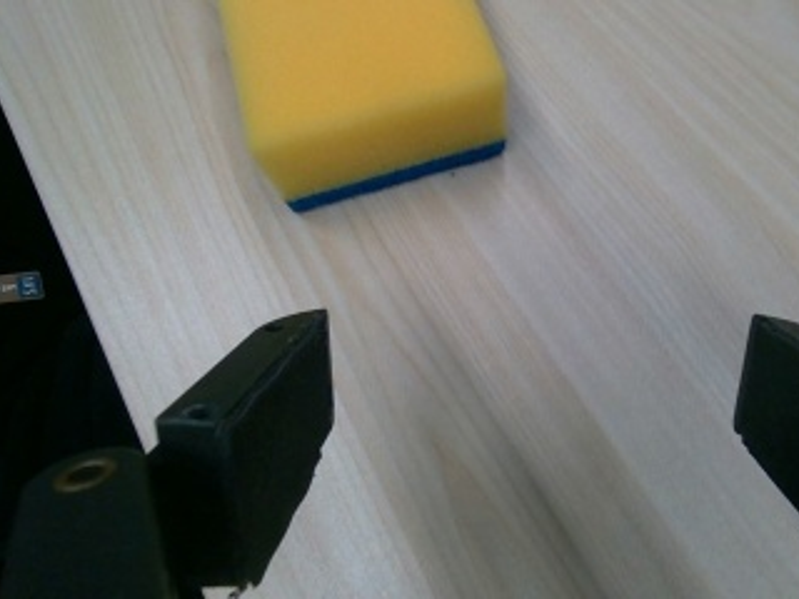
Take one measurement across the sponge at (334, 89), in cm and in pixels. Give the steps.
True size ≈ 6.8 cm
Edges: (243, 110), (497, 54)
Apparent size = √((497 - 243)² + (110 - 54)²) = 260 px
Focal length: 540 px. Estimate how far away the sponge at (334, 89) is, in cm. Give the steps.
Distance from the camera = focal length · true size / apparent size = 540 · 6.8 / 260 = 14.1 cm
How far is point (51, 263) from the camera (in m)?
0.268
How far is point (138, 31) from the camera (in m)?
0.192
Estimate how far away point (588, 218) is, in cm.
16.6
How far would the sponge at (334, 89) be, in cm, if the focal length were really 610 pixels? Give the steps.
Distance from the camera = focal length · true size / apparent size = 610 · 6.8 / 260 = 16.0 cm
